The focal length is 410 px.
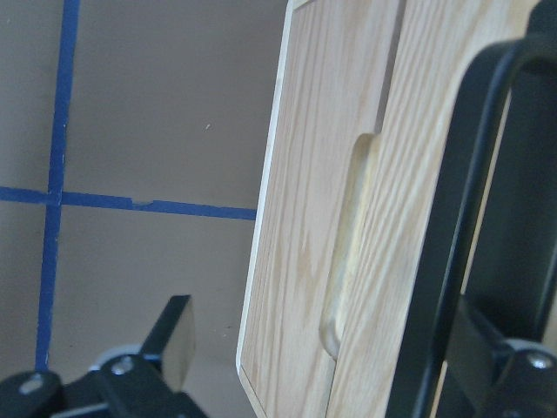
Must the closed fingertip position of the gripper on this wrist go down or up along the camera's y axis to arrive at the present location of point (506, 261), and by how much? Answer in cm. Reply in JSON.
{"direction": "up", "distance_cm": 2.2}

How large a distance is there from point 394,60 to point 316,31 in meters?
0.104

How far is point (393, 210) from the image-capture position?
18.8 centimetres

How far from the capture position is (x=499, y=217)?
0.123 m

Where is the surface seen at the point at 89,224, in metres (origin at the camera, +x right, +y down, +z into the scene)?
(-0.152, 0.013, 0.315)

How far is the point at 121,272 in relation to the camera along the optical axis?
1.089 ft

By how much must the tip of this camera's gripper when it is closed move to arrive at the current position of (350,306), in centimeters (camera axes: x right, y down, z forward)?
(2.2, 1.4, 5.5)

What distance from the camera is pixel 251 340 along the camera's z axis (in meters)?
0.350

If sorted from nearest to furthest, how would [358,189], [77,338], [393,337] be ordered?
[393,337], [358,189], [77,338]

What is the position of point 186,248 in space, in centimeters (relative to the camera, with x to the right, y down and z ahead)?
(-8.4, 3.5, 34.7)

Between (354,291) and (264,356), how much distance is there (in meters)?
0.143

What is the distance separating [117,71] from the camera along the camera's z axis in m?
0.301

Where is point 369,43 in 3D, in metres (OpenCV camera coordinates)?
(0.045, -0.088, 0.218)

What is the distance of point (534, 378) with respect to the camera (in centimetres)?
9.5

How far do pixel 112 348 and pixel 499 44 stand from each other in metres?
0.346

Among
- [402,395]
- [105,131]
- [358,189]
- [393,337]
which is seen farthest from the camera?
[105,131]

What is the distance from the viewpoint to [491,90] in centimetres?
10.4

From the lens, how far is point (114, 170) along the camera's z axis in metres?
0.314

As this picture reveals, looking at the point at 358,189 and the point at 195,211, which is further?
the point at 195,211

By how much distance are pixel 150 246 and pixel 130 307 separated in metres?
0.056

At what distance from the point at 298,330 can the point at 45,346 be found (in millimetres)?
208

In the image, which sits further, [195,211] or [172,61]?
[195,211]

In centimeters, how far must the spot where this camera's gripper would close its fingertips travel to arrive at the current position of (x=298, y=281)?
11.6

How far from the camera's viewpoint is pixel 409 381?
0.122 m

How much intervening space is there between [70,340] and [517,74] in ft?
1.159

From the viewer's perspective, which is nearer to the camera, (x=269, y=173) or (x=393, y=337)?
(x=393, y=337)

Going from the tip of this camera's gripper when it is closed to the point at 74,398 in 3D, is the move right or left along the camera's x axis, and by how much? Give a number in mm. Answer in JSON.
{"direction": "left", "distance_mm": 62}
